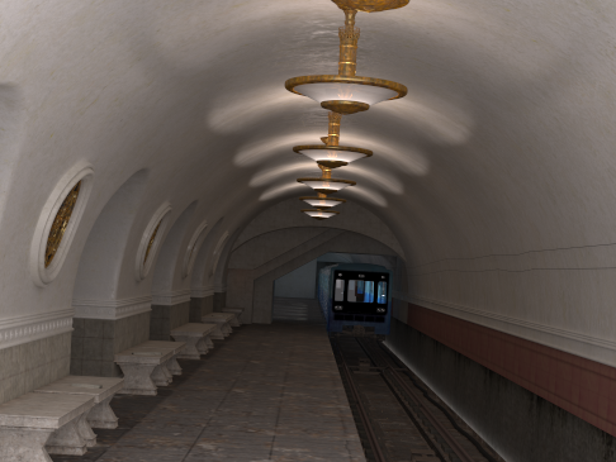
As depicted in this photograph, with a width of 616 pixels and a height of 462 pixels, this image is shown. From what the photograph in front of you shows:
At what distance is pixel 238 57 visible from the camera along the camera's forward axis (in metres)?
11.0

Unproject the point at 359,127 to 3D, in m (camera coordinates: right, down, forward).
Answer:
(0.78, -1.58, 17.22)

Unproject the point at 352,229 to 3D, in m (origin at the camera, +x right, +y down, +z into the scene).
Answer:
(1.33, -0.03, 33.29)

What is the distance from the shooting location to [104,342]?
14674 mm

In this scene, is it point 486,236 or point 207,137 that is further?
point 486,236

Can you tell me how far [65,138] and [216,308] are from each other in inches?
929

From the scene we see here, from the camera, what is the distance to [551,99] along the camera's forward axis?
32.6 feet

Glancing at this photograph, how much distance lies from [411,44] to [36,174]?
150 inches

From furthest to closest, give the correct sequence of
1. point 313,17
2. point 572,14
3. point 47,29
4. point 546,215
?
point 546,215, point 313,17, point 572,14, point 47,29

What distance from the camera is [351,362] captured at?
36221 millimetres

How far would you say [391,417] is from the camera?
22825 mm

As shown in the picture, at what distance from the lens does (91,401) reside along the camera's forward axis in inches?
398

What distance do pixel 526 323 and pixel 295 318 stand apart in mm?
25473

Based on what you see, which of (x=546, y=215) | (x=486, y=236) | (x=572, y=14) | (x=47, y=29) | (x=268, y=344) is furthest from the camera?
(x=268, y=344)

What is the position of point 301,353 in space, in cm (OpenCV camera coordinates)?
(-15, 259, 2355)

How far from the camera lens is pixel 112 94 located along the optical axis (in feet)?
31.1

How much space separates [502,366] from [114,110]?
9.30 metres

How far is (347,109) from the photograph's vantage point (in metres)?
9.14

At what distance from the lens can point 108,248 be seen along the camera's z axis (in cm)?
1466

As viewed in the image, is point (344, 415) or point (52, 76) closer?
point (52, 76)

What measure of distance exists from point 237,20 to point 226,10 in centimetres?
46

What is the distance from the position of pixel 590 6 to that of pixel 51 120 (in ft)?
13.2

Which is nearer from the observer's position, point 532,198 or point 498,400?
point 532,198
